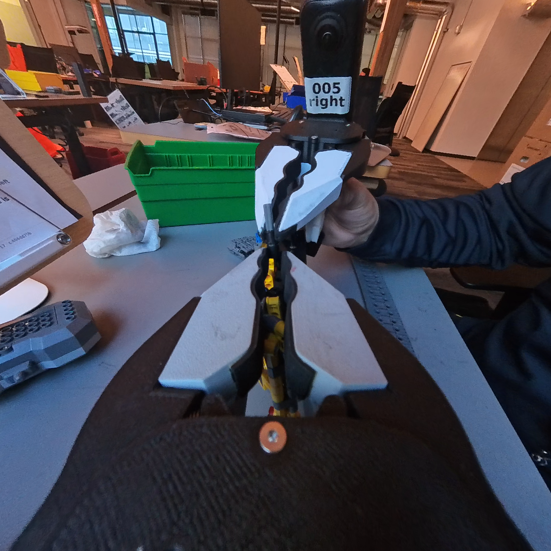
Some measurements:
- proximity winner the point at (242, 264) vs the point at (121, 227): the point at (242, 264)
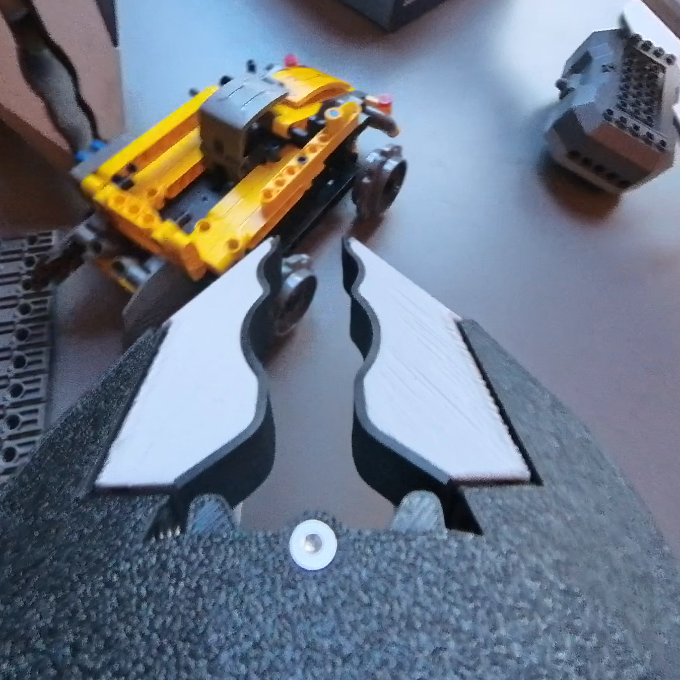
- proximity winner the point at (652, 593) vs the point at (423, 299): the point at (652, 593)
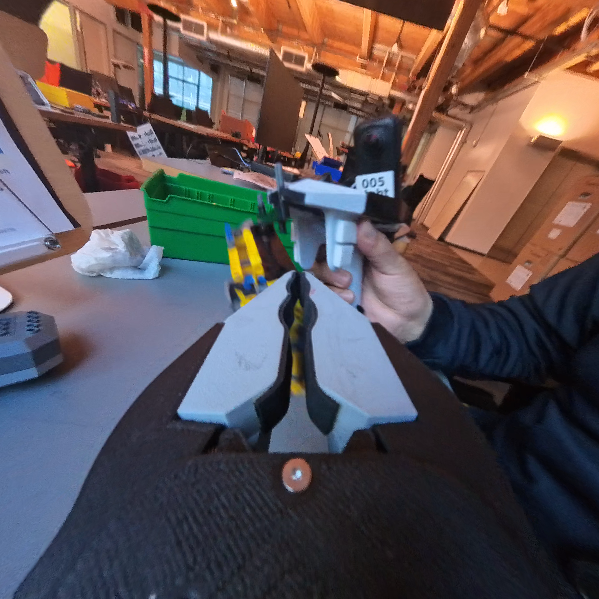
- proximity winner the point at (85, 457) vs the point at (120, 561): the point at (120, 561)
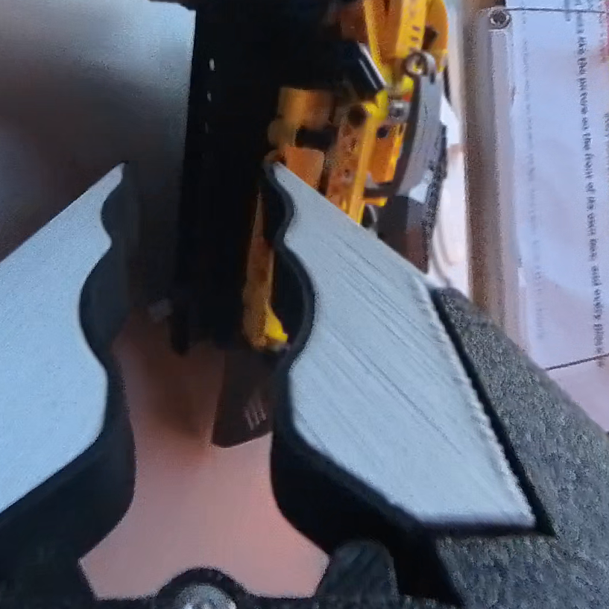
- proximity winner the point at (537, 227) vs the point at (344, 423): the point at (344, 423)
